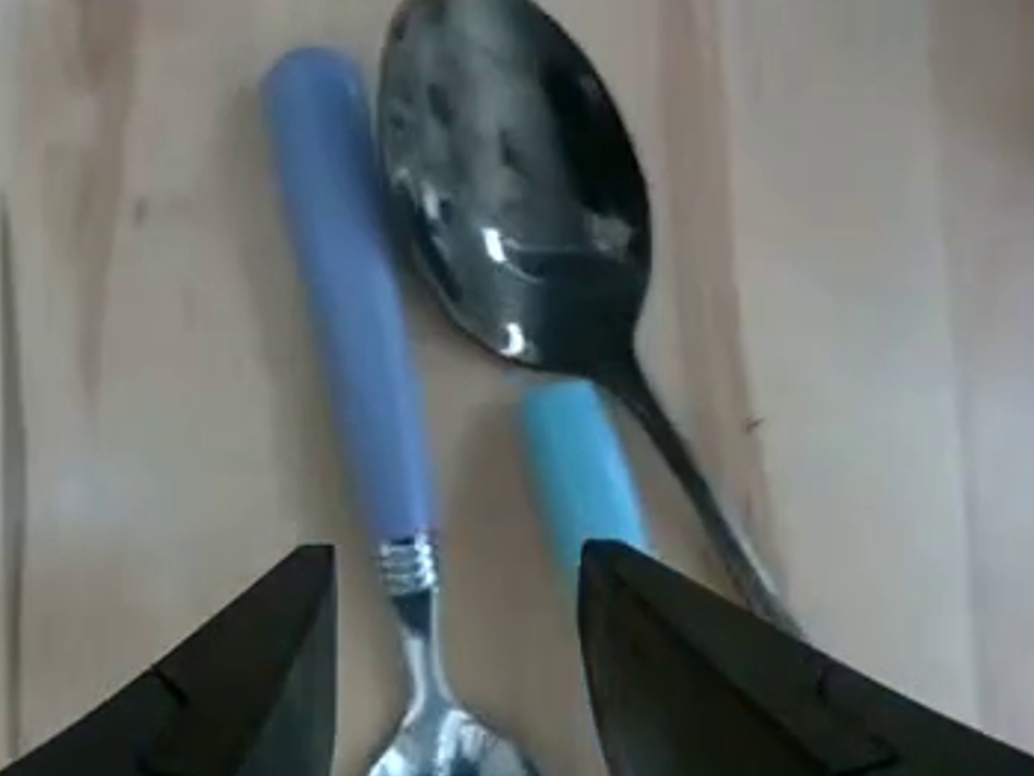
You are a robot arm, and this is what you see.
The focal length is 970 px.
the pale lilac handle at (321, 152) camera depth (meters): 0.16
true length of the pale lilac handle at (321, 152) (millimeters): 85
